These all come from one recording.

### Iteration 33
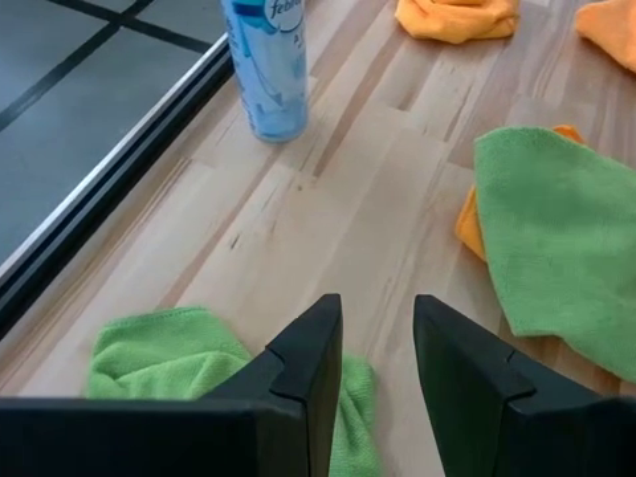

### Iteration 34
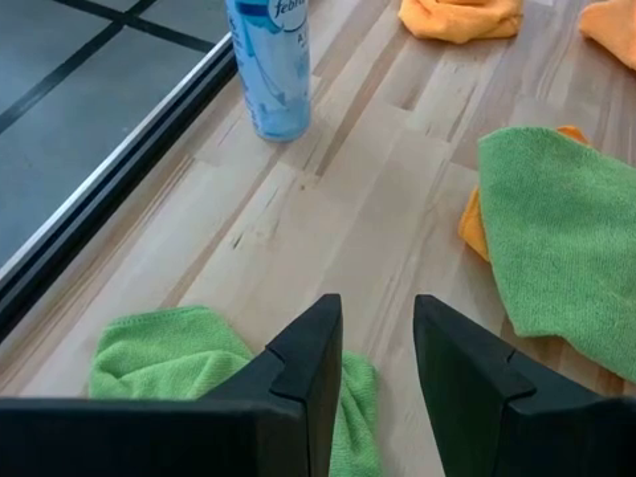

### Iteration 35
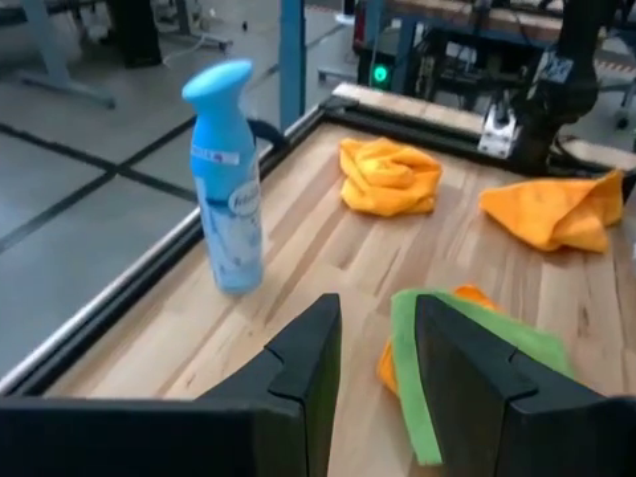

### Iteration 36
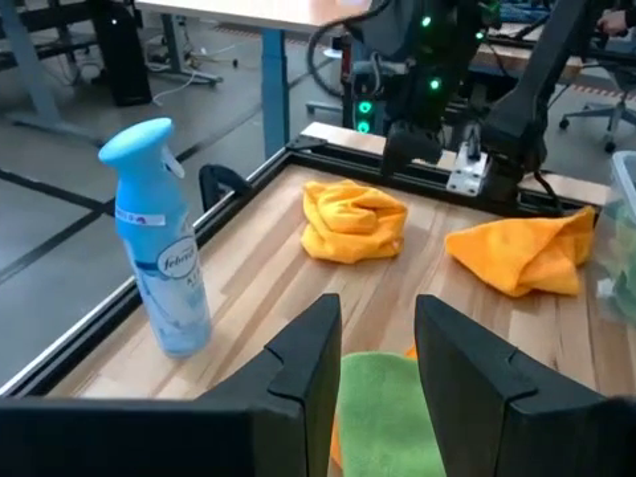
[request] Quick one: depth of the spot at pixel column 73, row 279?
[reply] ~177.7 centimeters
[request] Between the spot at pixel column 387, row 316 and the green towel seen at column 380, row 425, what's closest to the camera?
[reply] the green towel seen at column 380, row 425
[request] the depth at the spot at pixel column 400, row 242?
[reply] ~60.4 centimeters
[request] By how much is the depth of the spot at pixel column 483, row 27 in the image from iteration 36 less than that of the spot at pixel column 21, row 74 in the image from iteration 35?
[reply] 245.8 centimeters
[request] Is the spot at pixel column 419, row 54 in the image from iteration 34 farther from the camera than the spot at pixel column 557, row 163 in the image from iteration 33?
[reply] yes
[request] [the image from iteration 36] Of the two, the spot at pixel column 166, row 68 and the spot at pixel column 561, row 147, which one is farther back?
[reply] the spot at pixel column 166, row 68
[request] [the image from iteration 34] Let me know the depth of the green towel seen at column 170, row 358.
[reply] ~29.2 centimeters
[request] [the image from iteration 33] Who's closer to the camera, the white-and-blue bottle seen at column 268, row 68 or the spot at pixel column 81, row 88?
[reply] the white-and-blue bottle seen at column 268, row 68
